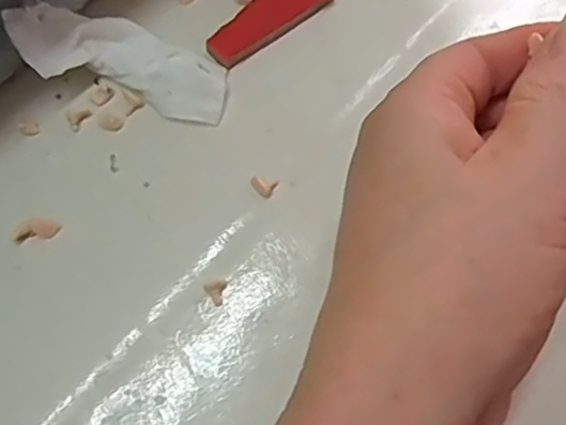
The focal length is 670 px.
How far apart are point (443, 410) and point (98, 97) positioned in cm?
15.9

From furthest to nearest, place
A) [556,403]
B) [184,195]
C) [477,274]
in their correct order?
[184,195] → [556,403] → [477,274]

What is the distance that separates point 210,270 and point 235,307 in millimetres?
15

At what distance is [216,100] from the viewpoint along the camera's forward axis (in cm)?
23.2

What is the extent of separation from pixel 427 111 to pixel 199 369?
10.1 cm

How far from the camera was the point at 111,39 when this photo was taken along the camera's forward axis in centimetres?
23.3

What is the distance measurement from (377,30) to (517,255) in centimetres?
13.0

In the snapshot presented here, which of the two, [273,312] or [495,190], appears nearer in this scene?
[495,190]

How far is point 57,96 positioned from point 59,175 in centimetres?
2.9

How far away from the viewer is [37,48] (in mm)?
221

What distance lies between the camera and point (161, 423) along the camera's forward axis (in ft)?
0.647

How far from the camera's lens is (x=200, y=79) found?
23.3 cm

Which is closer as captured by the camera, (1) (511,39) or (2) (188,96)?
(1) (511,39)

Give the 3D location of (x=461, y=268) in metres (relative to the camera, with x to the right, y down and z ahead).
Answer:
(0.037, 0.012, 0.139)

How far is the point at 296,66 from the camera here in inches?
9.35

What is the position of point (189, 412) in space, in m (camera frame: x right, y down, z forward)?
(-0.027, 0.059, 0.199)

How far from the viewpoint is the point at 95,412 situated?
7.71 inches

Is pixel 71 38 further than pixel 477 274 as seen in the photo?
Yes

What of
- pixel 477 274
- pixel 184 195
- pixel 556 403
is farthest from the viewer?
pixel 184 195

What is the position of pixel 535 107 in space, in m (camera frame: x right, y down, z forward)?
(0.064, -0.026, 0.168)

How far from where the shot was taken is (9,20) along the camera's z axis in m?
0.218

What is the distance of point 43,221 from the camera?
8.53 inches

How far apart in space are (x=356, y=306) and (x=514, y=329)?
0.033 meters
